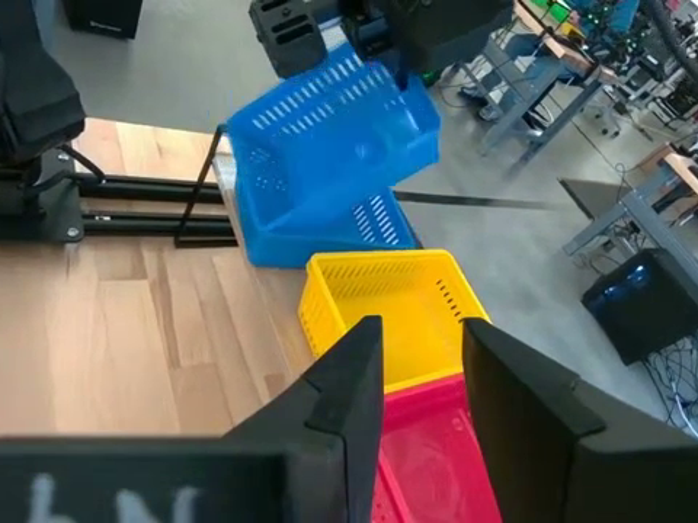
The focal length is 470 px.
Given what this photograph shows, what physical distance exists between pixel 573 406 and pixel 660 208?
344.8 cm

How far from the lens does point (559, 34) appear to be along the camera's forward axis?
9.194ft

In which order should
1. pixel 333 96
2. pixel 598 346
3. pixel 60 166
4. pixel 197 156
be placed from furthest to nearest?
pixel 598 346
pixel 197 156
pixel 60 166
pixel 333 96

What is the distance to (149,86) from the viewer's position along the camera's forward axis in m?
2.07

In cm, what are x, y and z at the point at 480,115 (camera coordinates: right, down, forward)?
(99.8, -110.8, 348.9)

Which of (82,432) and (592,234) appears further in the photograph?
(592,234)

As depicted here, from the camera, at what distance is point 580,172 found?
4.00m

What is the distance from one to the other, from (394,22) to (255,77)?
8.281ft

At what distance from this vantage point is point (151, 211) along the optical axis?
0.57m

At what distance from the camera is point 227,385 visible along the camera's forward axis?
1.595 feet

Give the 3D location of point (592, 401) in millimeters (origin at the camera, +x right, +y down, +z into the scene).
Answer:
(34, 19, 63)

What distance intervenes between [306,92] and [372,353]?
34.2cm

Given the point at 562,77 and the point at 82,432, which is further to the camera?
the point at 562,77

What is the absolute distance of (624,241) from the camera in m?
2.84

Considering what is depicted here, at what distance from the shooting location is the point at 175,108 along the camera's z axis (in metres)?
2.07

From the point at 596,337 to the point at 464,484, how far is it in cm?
252.6

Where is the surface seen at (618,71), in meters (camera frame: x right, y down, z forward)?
(1.791, -1.260, 2.993)

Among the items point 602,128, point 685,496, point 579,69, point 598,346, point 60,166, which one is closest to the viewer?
point 685,496

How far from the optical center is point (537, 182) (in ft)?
11.20

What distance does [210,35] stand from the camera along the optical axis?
260.9 centimetres

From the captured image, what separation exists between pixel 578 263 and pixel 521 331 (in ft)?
3.35

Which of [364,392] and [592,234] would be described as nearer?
[364,392]

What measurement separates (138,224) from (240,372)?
0.668 ft
